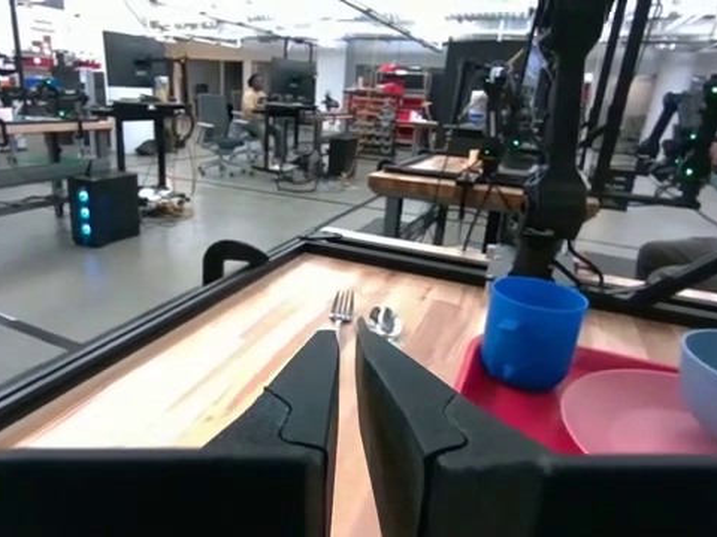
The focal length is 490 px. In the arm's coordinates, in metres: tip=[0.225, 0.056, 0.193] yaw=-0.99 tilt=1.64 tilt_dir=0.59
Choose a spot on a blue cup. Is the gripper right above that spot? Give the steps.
Blue cup: at (522, 358)
Going straight down, the gripper lands: below the picture
Error right in the picture ~ 0.200 m
Error up in the picture ~ 0.312 m
Picture right, in the arm's axes = (cos(yaw), sin(yaw)) = (cos(-0.99), sin(-0.99)) = (0.549, -0.836)
Picture up, in the arm's axes = (-sin(yaw), cos(yaw)) = (0.836, 0.549)
Move = error right * picture right + error up * picture up = 0.200 * (0.549, -0.836) + 0.312 * (0.836, 0.549) = (0.371, 0.004) m
New position = tip + move = (0.225, 0.056) + (0.371, 0.004) = (0.596, 0.060) m
Distance to move = sqrt(0.371**2 + 0.004**2) = 0.371 m
Lined up (within 0.02 m)? 0.371 >= 0.02, so no
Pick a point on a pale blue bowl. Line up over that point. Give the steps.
Pale blue bowl: at (711, 388)
Going straight down, the gripper lands: below the picture
Error right in the picture ~ 0.291 m
Error up in the picture ~ 0.211 m
Picture right, in the arm's axes = (cos(yaw), sin(yaw)) = (cos(-0.99), sin(-0.99)) = (0.549, -0.836)
Picture up, in the arm's axes = (-sin(yaw), cos(yaw)) = (0.836, 0.549)
Move = error right * picture right + error up * picture up = 0.291 * (0.549, -0.836) + 0.211 * (0.836, 0.549) = (0.336, -0.127) m
New position = tip + move = (0.225, 0.056) + (0.336, -0.127) = (0.561, -0.071) m
Distance to move = sqrt(0.336**2 + (-0.127)**2) = 0.359 m
Lined up to begin with (within 0.02 m)? 0.359 >= 0.02, so no
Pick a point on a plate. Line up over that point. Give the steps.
Plate: at (625, 415)
Going straight down, the gripper lands: below the picture
Error right in the picture ~ 0.287 m
Error up in the picture ~ 0.279 m
Picture right, in the arm's axes = (cos(yaw), sin(yaw)) = (cos(-0.99), sin(-0.99)) = (0.549, -0.836)
Picture up, in the arm's axes = (-sin(yaw), cos(yaw)) = (0.836, 0.549)
Move = error right * picture right + error up * picture up = 0.287 * (0.549, -0.836) + 0.279 * (0.836, 0.549) = (0.391, -0.087) m
New position = tip + move = (0.225, 0.056) + (0.391, -0.087) = (0.616, -0.031) m
Distance to move = sqrt(0.391**2 + (-0.087)**2) = 0.401 m
Lined up to begin with (within 0.02 m)? 0.401 >= 0.02, so no
